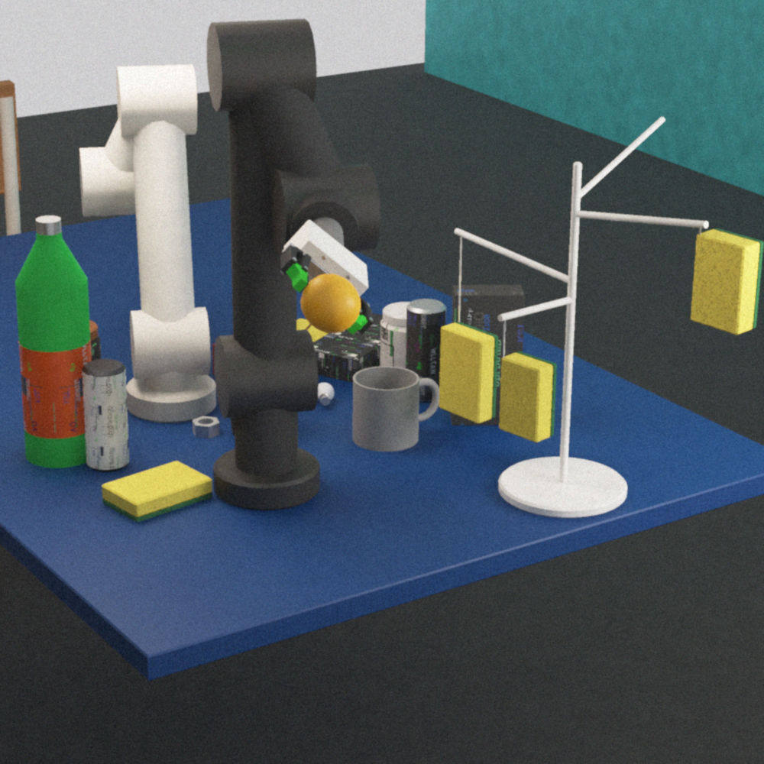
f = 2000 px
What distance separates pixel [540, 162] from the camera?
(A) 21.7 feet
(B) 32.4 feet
A
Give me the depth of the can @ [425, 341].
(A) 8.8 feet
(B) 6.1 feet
A
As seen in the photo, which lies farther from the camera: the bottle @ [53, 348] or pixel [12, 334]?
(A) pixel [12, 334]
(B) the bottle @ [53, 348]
A
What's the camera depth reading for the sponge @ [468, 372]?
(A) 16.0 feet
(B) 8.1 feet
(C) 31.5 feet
B
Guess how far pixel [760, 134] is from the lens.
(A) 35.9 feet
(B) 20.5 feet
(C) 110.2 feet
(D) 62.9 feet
B
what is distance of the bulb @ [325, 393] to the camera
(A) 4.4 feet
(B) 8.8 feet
B
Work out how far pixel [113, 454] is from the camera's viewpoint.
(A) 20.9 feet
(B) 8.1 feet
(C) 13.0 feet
B
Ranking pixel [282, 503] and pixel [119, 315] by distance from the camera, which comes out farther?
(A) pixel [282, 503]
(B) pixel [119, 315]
B
